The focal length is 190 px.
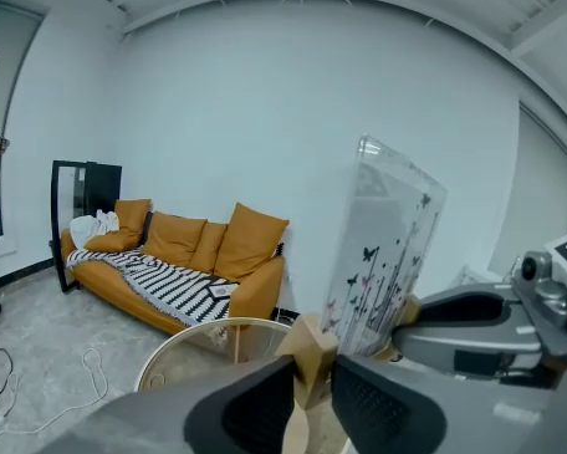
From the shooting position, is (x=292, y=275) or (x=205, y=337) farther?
(x=292, y=275)

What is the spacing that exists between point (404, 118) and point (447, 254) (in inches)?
37.64

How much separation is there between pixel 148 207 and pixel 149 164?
36.1 cm

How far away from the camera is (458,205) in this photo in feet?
3.167

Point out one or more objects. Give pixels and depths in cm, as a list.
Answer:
- orange sofa (184, 265): 113.8 cm

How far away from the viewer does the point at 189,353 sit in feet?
1.802

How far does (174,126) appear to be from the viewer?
1.368m

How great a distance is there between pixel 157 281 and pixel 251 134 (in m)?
1.067

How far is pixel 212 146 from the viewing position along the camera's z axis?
1.308 m

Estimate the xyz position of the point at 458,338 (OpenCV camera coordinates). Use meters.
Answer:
(0.108, 0.066, 0.074)

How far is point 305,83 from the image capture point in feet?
3.686

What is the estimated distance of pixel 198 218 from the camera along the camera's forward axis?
1388 millimetres

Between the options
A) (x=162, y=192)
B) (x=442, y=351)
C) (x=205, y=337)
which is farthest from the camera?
(x=162, y=192)

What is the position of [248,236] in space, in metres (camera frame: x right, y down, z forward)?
(-0.217, 0.058, 1.148)

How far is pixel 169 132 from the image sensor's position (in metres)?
1.383

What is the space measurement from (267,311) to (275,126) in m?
1.173

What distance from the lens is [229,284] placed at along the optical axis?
3.384 feet
